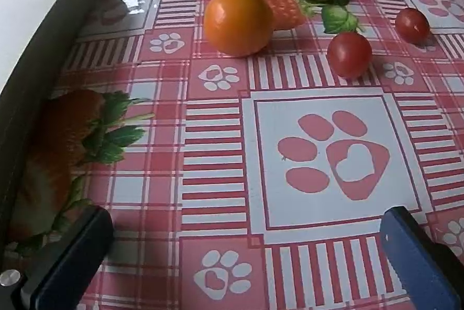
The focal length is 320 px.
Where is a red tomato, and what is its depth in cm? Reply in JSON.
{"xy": [351, 52], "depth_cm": 14.9}
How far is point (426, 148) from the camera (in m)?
0.14
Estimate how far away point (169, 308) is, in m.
0.10
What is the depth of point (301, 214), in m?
0.12
